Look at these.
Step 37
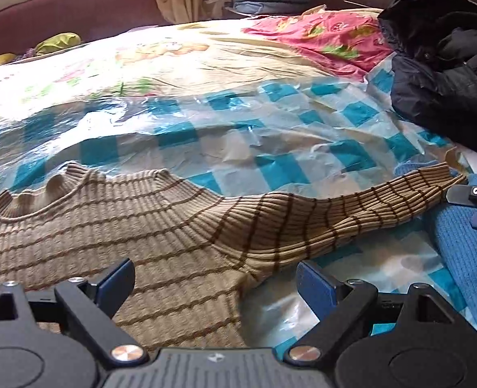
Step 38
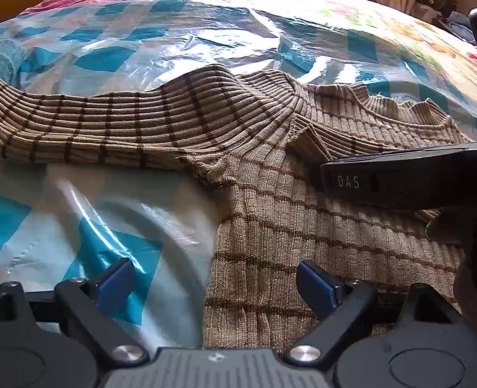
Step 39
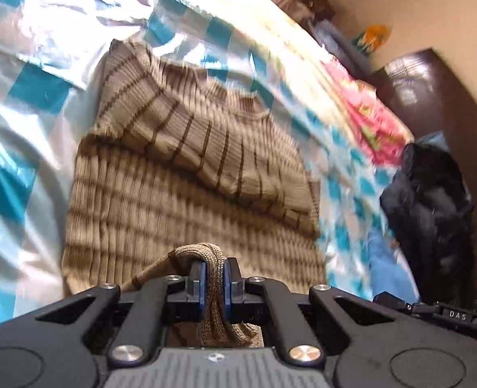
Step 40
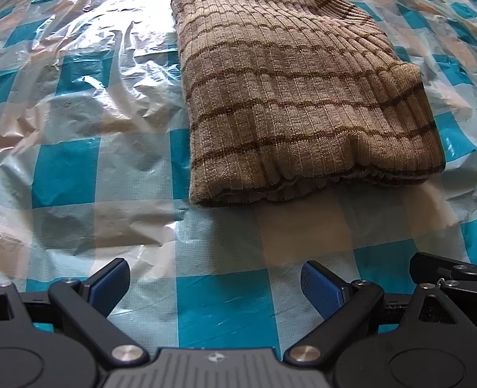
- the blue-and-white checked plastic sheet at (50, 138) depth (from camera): 21.2cm.
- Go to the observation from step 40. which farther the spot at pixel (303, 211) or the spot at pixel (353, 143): The spot at pixel (303, 211).
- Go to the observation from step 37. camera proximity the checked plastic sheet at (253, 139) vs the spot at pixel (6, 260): The spot at pixel (6, 260).
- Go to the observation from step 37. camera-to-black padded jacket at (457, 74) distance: 44.0cm.
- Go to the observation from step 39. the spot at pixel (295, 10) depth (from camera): 183.6cm.
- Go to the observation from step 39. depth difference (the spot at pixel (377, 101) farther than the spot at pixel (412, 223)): 39.7cm.
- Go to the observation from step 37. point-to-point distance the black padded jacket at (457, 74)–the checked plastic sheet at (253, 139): 43.8cm.
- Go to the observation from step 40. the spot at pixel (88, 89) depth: 23.6cm.
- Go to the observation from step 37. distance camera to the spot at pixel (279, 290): 25.1cm.
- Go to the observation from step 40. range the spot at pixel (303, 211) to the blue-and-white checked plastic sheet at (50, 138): 20.6cm.
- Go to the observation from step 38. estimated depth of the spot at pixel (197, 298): 16.1cm.
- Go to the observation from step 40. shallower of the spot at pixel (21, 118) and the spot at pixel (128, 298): The spot at pixel (128, 298).
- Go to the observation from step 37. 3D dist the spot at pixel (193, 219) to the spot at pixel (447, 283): 28.1cm.
